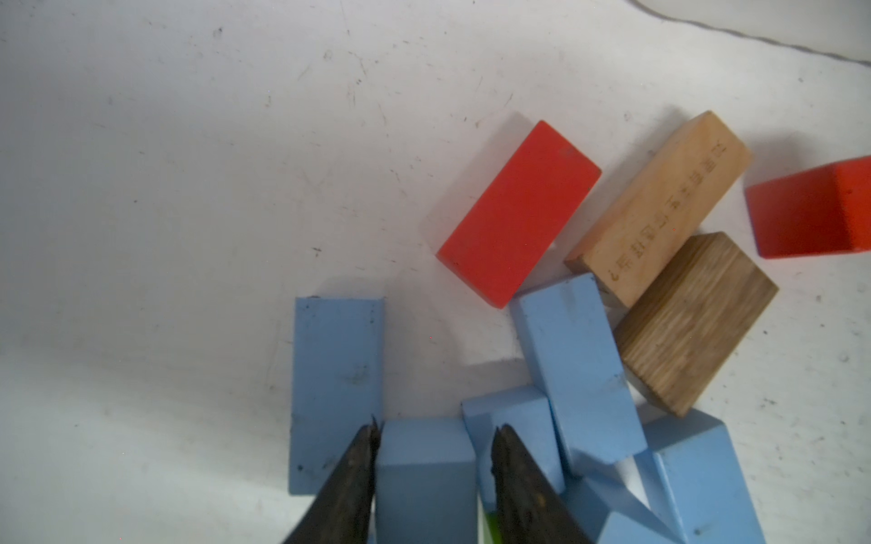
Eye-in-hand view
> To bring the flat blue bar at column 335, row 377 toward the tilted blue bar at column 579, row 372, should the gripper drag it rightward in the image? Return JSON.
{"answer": "yes"}
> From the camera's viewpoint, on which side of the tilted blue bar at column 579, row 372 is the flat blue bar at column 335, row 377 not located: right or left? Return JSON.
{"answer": "right"}
